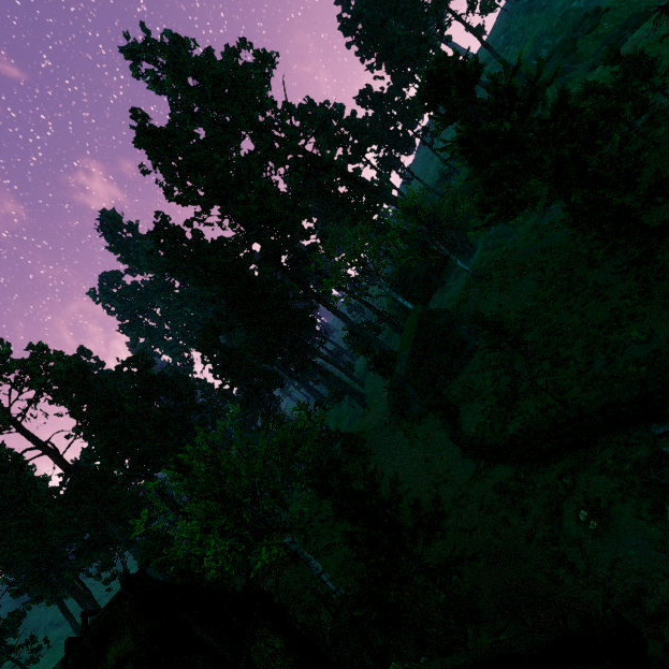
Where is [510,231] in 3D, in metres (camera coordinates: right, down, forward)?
(19.08, -11.16, 37.50)

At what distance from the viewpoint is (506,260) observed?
28482mm

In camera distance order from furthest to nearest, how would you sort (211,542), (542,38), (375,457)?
(542,38)
(375,457)
(211,542)

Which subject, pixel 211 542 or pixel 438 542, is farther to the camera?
pixel 438 542

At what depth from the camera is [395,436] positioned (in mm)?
26623

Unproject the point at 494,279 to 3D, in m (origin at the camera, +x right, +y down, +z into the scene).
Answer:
(12.86, -4.39, 27.79)

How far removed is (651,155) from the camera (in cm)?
2195

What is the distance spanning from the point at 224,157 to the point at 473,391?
35.3 metres

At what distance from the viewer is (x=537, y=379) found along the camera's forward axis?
15677 millimetres

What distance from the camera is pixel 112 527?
3879 centimetres

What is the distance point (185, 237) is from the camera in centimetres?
4790

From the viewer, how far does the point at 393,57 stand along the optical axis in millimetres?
54443

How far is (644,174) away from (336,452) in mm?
12542

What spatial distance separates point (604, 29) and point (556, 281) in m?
49.6

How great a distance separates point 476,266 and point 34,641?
75.3 meters

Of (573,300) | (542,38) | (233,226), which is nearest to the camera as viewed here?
(573,300)

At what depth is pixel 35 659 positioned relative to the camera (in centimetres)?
4475

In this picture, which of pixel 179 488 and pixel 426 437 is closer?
pixel 179 488

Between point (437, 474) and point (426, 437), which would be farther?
point (426, 437)

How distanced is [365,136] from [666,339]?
55.2 meters

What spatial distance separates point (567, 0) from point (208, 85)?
61865 millimetres

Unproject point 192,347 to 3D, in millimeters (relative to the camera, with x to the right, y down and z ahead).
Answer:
(-31680, 2932, 76408)

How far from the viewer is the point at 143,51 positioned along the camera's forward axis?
4371cm
